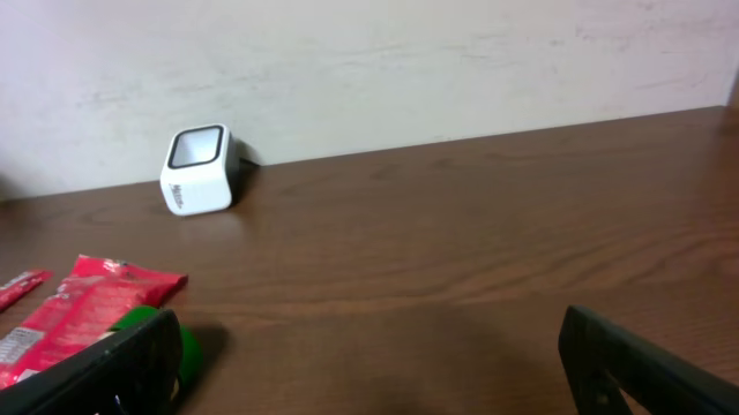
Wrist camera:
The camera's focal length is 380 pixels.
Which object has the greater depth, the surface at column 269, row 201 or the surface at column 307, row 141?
The surface at column 307, row 141.
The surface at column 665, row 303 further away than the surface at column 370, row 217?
Nope.
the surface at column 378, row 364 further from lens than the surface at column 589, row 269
Nope.
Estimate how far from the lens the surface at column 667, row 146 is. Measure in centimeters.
Approx. 48.6 cm.
